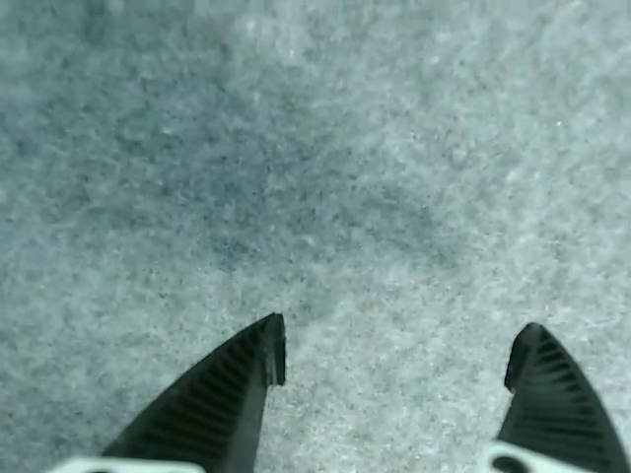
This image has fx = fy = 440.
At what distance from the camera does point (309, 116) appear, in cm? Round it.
Approximately 13 cm.
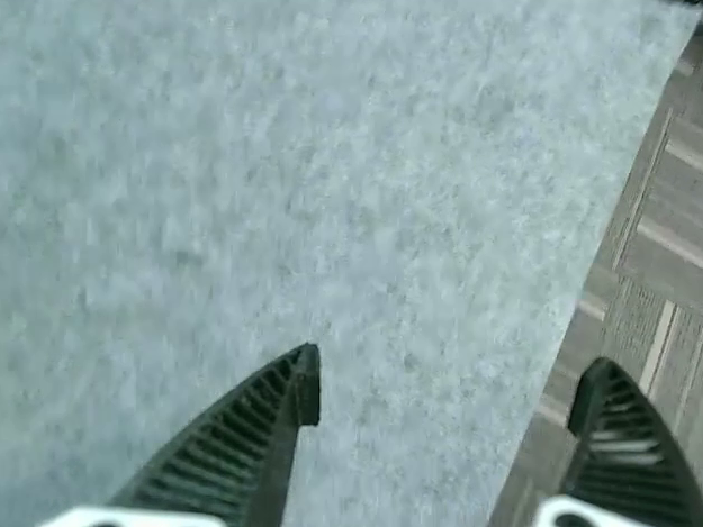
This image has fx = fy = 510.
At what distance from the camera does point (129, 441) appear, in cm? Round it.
Approximately 20 cm.
